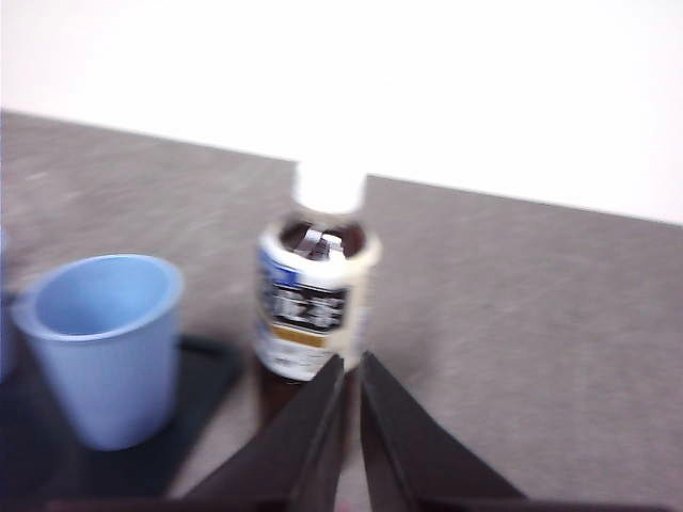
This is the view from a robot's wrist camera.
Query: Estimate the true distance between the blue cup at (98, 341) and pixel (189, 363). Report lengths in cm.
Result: ~13.7 centimeters.
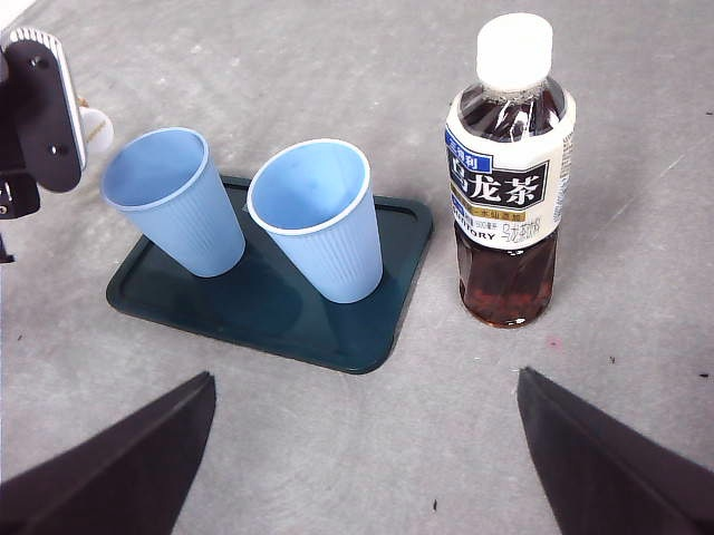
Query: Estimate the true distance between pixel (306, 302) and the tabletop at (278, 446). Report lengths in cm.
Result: ~11.1 centimeters.
